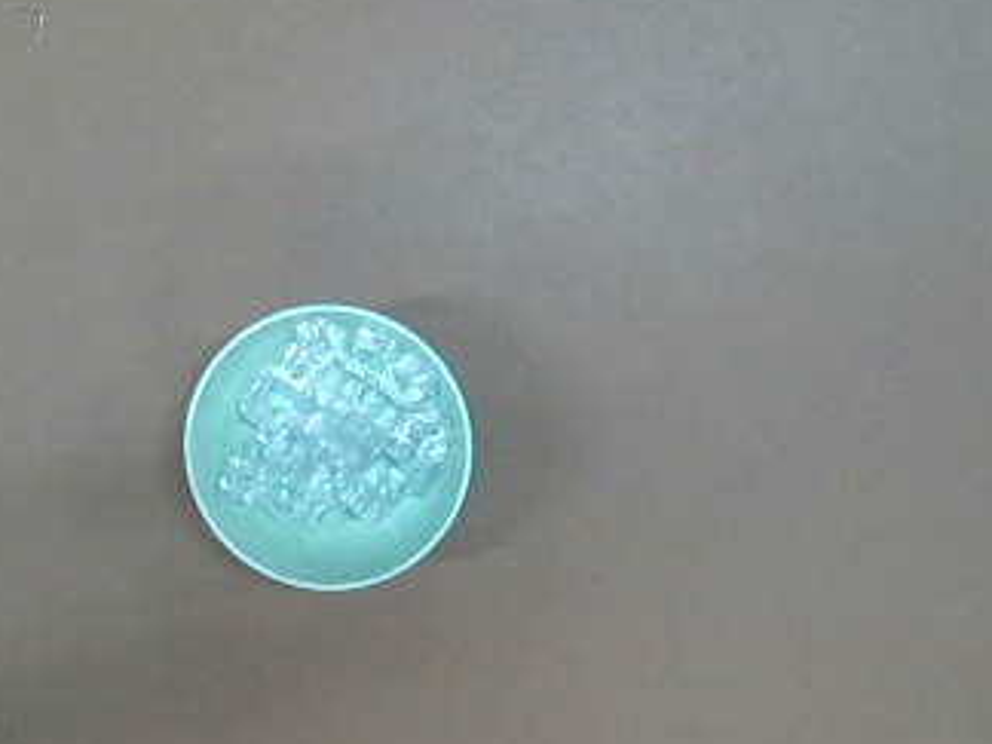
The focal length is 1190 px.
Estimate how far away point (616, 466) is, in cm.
60.1
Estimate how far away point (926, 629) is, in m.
0.61
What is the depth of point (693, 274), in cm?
58.3
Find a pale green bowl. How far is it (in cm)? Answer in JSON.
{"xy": [209, 509], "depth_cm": 56.4}
